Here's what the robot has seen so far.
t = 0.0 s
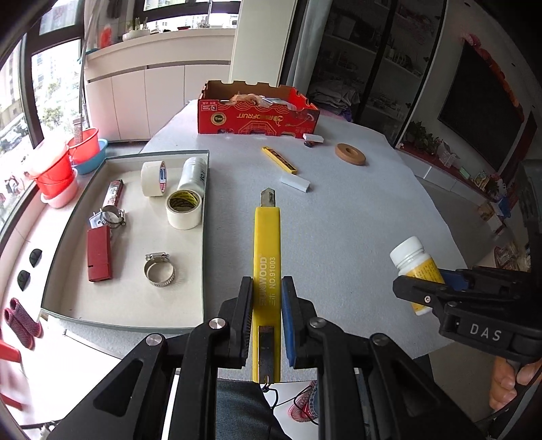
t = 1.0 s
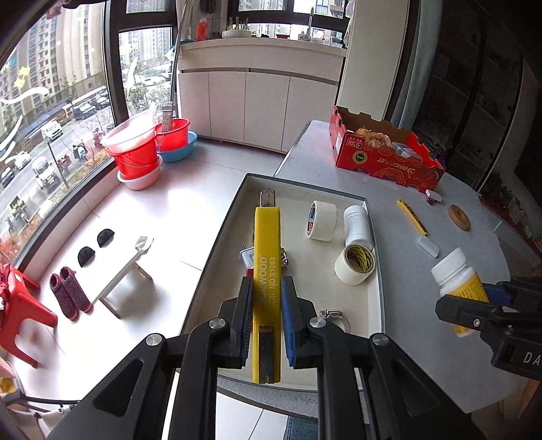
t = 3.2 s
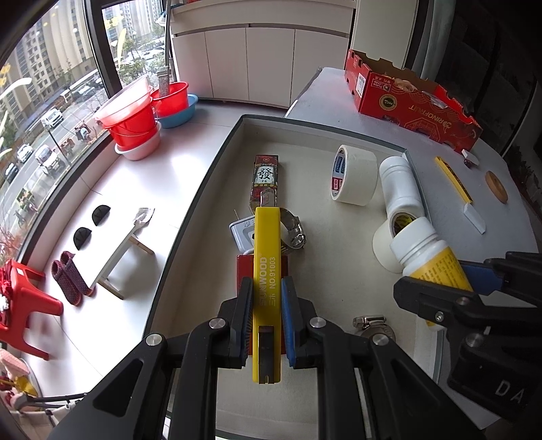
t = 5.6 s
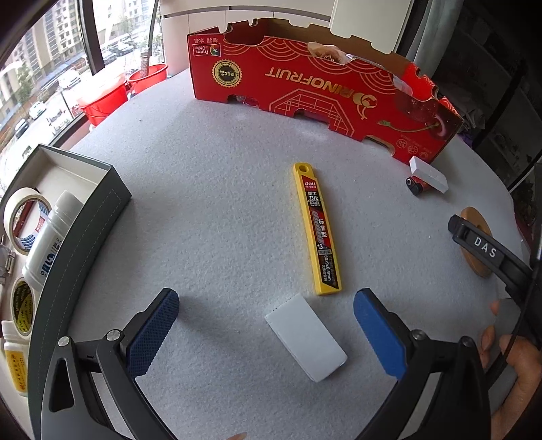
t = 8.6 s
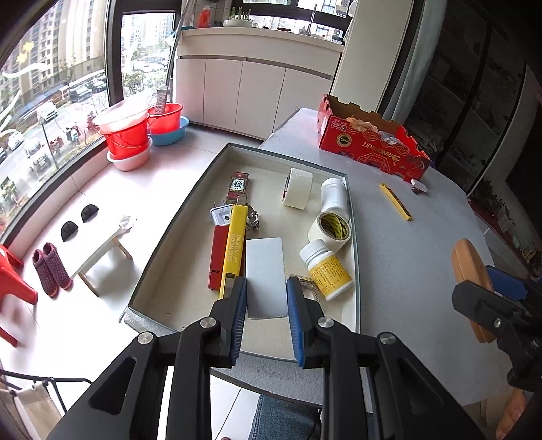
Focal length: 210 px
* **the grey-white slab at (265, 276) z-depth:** 12.2 centimeters
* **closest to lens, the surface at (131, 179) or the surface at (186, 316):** the surface at (186, 316)
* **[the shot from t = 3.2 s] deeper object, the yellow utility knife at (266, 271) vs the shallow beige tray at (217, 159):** the shallow beige tray
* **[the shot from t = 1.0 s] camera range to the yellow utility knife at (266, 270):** 11.9 centimeters
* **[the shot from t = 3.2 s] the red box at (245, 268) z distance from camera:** 13.3 centimeters
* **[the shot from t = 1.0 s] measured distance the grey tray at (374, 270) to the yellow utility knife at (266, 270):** 18.8 centimeters
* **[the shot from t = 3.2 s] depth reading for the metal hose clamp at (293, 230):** 16.5 centimeters
